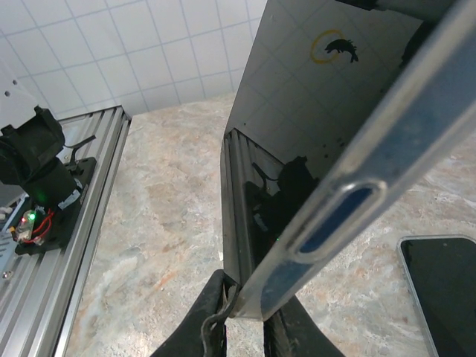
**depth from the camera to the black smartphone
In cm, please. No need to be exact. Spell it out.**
Twenty-seven centimetres

